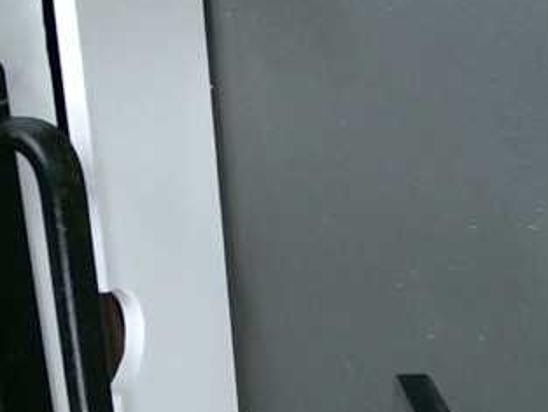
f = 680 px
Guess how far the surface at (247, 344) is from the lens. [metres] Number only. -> 0.362
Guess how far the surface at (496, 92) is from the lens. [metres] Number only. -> 0.292
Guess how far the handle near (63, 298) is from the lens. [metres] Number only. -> 0.192
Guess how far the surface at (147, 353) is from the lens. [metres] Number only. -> 0.265
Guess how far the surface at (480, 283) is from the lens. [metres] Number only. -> 0.314
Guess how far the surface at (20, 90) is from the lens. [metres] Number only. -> 0.207
